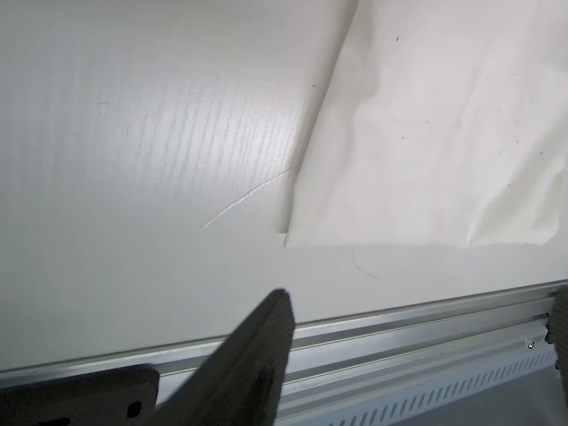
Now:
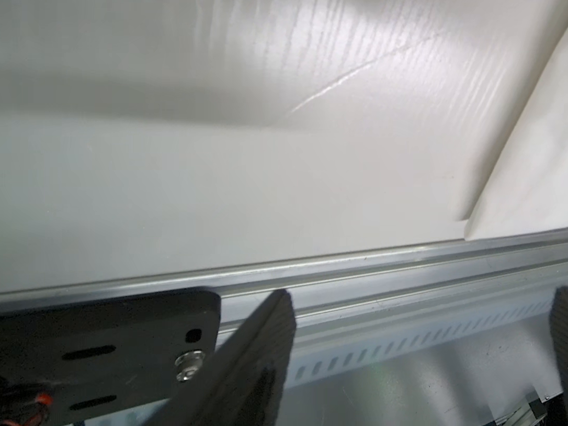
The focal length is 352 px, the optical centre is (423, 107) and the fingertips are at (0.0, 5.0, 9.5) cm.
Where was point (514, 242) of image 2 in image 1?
[427, 311]
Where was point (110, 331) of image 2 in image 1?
[69, 402]
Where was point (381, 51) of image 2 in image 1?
[276, 172]
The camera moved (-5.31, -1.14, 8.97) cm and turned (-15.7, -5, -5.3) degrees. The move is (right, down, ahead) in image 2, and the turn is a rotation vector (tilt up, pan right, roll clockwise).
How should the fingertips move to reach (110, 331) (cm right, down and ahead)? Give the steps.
Same point in image 1: (69, 402)
Lens distortion: small
With the camera's turn undone = (69, 402) rotated by (15.7, 5, 5.3) degrees = (154, 228)
Disparity in y = 228 - 331 = -103 px
Pixels from centre = 228 - 107 = 121 px
Depth = (focal length * move down - pixels from centre * move ahead) / disparity = (352 * (-1.14) - 121 * 8.97) / (-103) = (-401.28 - 1085.37) / (-103) = -1486.65 / (-103) = 14.4 cm
Right of the camera ~ -12.8 cm
Down from the camera ~ 8.6 cm
From the fingertips = (right, down, depth) - fingertips = (-12.8, 8.6, 14.4) - (0.0, 5.0, 9.5) = (-12.8, 3.6, 4.9) cm
If I closed now, would that point be between the fingertips? no
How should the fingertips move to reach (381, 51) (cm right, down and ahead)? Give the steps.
Same point in image 1: (276, 172)
Lens distortion: small
With the camera's turn undone = (276, 172) rotated by (15.7, 5, 5.3) degrees = (311, 62)
Disparity in x = 311 - 381 = -70 px
Pixels from centre = 311 - 423 = -112 px
Depth = (focal length * move right - pixels from centre * move ahead) / disparity = (352 * (-5.31) - (-112) * 8.97) / (-70) = (-1869.12 - (-1004.64)) / (-70) = -864.48 / (-70) = 12.3 cm
Right of the camera ~ -1.5 cm
Down from the camera ~ -1.8 cm
From the fingertips = (right, down, depth) - fingertips = (-1.5, -1.8, 12.3) - (0.0, 5.0, 9.5) = (-1.5, -6.8, 2.8) cm
If I closed now, would that point be between the fingertips? no
